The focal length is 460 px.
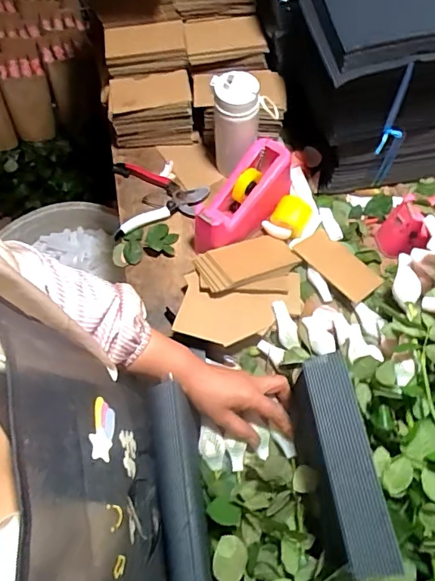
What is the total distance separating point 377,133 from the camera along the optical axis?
693 millimetres

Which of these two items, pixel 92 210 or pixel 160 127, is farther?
pixel 92 210

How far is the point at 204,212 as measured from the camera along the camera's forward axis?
721mm

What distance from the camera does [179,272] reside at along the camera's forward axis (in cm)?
78.4

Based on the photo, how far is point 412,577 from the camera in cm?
51.0

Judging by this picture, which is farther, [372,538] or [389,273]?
[389,273]

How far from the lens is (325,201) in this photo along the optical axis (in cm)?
81.2

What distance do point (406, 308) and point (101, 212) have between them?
1.050 m

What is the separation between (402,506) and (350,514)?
107 mm

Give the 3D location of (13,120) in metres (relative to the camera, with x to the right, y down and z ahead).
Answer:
(-0.689, -0.573, 1.569)

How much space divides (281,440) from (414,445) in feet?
0.549

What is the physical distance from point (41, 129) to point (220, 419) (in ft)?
4.554

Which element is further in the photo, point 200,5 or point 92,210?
point 92,210

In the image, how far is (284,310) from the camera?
70.5cm

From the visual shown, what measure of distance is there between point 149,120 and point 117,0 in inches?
8.59

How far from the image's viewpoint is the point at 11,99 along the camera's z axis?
1.531 meters

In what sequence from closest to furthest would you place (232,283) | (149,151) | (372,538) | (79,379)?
(79,379) → (372,538) → (232,283) → (149,151)

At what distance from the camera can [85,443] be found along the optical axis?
1.083 ft

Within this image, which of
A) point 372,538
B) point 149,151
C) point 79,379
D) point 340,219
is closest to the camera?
point 79,379

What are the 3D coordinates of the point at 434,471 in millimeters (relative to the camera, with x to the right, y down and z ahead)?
(243, 202, 521)

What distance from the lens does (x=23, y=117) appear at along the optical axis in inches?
61.75

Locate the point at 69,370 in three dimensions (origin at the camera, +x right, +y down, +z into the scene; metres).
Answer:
(-0.109, 0.059, 0.347)

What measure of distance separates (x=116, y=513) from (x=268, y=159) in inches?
23.64
